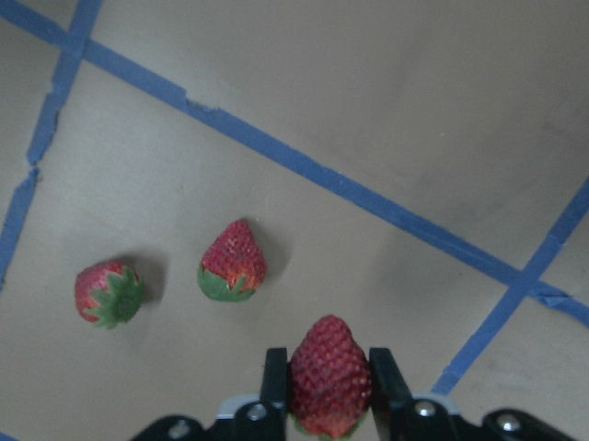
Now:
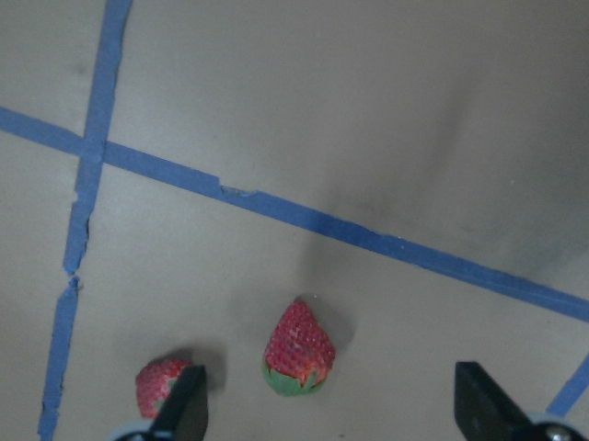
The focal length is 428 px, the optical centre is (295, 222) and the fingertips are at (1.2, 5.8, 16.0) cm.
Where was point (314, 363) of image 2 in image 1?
[245, 270]
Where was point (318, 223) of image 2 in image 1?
[270, 148]
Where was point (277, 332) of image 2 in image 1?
[217, 241]
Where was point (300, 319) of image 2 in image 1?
[239, 232]
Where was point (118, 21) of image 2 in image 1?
out of view
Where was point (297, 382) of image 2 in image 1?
[227, 283]
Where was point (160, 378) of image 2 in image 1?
[100, 271]
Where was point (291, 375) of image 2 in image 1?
[222, 275]
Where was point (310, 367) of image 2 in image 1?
[241, 272]
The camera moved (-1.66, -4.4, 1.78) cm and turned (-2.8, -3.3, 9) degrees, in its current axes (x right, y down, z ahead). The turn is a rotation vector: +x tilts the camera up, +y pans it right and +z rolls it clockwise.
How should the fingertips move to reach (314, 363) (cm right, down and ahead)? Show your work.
In image 1: (245, 270)
Lens distortion: small
Corrected for the turn = (245, 270) rotated by (2.8, 3.3, -9) degrees = (276, 254)
Parallax in y = 254 - 363 = -109 px
Pixels from centre = 254 - 222 = 32 px
Depth = (focal length * move down - pixels from centre * move ahead) / parallax = (428 * (-4.4) - 32 * 1.78) / (-109) = (-1883.2 - 56.96) / (-109) = -1940.16 / (-109) = 17.8 cm
Right of the camera = (x - centre x) * depth / focal length = (314 - 295) * 17.8 / 428 = 0.8 cm
Down from the camera = (y - centre y) * depth / focal length = (363 - 222) * 17.8 / 428 = 5.9 cm
From the fingertips = (right, down, depth) - fingertips = (0.8, 5.9, 17.8) - (1.2, 5.8, 16.0) = (-0.4, 0.1, 1.8) cm
Would closing now pinch that exact spot? no
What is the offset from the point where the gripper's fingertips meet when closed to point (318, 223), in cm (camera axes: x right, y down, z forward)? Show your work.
In image 1: (270, 148)
Lens distortion: small
Corrected for the turn = (270, 148) rotated by (2.8, 3.3, -9) degrees = (281, 129)
Parallax in y = 129 - 223 = -94 px
Pixels from centre = 129 - 222 = -93 px
Depth = (focal length * move down - pixels from centre * move ahead) / parallax = (428 * (-4.4) - (-93) * 1.78) / (-94) = (-1883.2 - (-165.54)) / (-94) = -1717.66 / (-94) = 18.3 cm
Right of the camera = (x - centre x) * depth / focal length = (318 - 295) * 18.3 / 428 = 1.0 cm
Down from the camera = (y - centre y) * depth / focal length = (223 - 222) * 18.3 / 428 = 0.0 cm
From the fingertips = (right, down, depth) - fingertips = (1.0, 0.0, 18.3) - (1.2, 5.8, 16.0) = (-0.2, -5.8, 2.3) cm
Would closing now pinch that exact spot? no
